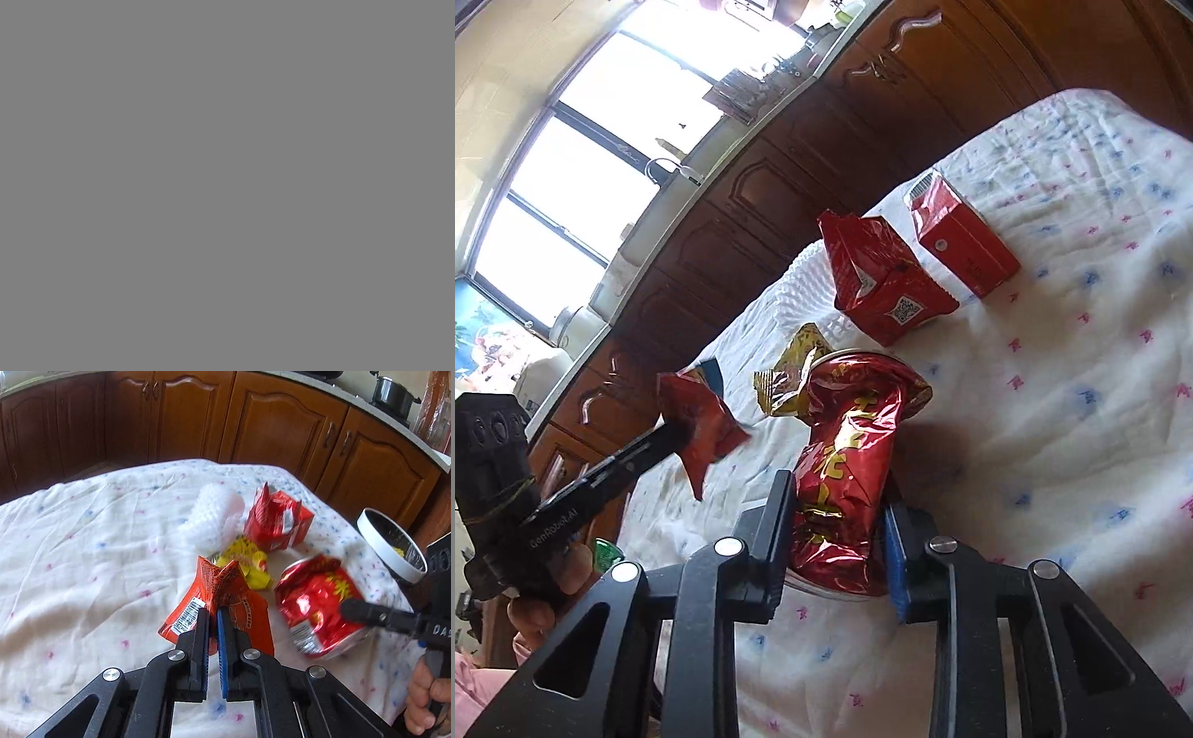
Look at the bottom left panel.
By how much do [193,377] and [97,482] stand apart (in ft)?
2.46

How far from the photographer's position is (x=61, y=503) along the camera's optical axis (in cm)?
27.9

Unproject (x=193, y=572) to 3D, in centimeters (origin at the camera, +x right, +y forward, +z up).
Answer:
(-3.7, 24.1, -2.1)

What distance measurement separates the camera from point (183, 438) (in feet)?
2.99

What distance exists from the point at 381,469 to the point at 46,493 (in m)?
0.99

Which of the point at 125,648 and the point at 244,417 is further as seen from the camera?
the point at 244,417

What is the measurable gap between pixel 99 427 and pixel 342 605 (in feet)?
4.65

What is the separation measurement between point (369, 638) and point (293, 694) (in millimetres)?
244

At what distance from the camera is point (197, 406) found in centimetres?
78.3

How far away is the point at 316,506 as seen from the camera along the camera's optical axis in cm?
41.1

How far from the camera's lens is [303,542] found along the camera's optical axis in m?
0.32

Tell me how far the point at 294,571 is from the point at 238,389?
2.673 feet

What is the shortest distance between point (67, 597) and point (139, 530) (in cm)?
13.1

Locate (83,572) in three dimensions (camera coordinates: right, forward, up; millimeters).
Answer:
(-163, 208, -21)

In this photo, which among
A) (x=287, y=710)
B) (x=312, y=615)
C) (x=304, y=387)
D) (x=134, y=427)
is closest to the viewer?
(x=287, y=710)

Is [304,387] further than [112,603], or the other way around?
[304,387]

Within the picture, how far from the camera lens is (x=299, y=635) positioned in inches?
7.72

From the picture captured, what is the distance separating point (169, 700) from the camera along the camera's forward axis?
0.189 ft

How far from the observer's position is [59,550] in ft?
0.72

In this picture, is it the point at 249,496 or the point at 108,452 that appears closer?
the point at 249,496

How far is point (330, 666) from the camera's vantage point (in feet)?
0.64

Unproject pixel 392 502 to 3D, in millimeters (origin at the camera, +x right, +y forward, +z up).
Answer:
(656, 627, 200)

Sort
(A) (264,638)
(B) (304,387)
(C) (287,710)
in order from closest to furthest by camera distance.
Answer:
(C) (287,710) < (A) (264,638) < (B) (304,387)
